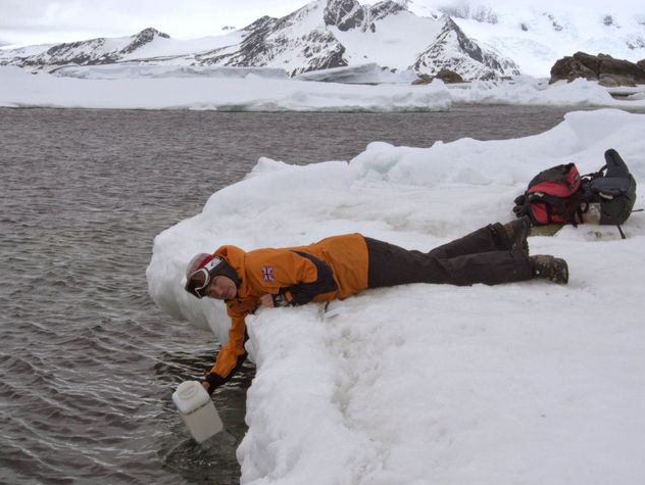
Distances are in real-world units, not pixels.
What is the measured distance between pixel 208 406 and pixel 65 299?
385 centimetres

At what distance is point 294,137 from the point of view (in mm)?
26559

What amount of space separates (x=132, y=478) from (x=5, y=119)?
3217 centimetres

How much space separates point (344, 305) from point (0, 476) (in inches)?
107

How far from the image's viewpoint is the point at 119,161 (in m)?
19.2

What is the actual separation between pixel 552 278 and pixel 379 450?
8.60 ft

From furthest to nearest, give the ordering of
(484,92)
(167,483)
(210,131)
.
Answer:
(484,92)
(210,131)
(167,483)

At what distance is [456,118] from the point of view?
35.9 metres

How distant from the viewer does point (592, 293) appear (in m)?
4.85

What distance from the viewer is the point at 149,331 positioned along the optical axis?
723 centimetres

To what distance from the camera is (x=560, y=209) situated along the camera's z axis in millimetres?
6776

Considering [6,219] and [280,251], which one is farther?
[6,219]

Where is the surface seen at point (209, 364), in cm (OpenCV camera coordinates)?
(-112, 121, 660)

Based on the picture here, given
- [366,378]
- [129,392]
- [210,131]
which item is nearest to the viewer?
[366,378]

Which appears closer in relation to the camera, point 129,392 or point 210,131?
point 129,392

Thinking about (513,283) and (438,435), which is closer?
(438,435)

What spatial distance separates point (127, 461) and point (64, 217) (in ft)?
25.8

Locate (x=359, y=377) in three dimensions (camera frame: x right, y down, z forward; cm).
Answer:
(22, 79, 387)

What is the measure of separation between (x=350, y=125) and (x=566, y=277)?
90.6 feet

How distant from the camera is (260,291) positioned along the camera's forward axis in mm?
4947

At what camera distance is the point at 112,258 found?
952cm

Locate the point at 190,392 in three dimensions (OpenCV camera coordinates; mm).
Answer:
(-929, 1054, 4673)

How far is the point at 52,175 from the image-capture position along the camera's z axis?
651 inches
